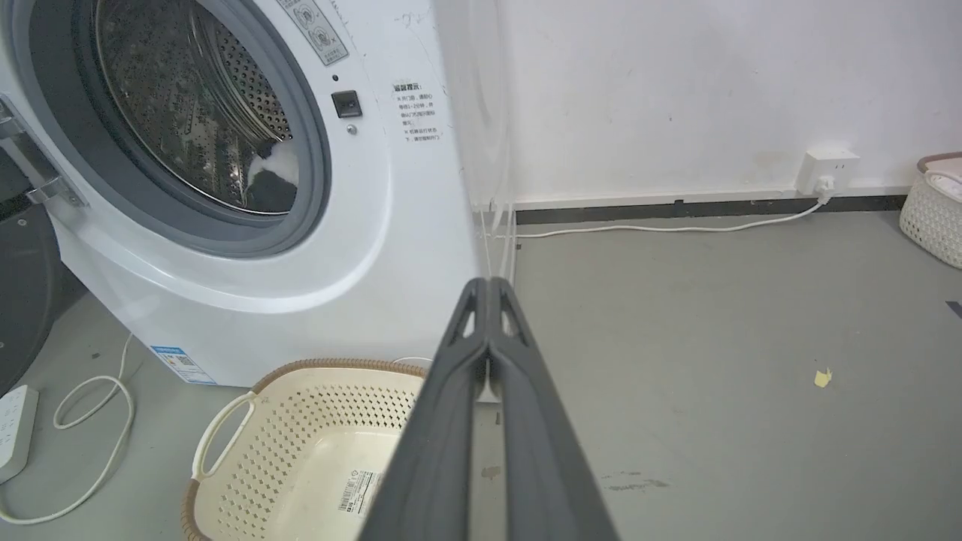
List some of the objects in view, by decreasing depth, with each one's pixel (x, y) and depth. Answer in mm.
1. white power cord: [825, 187], 770 mm
2. white wall socket: [839, 164], 746 mm
3. beige plastic laundry basket: [315, 442], 572 mm
4. white washing machine: [251, 188], 563 mm

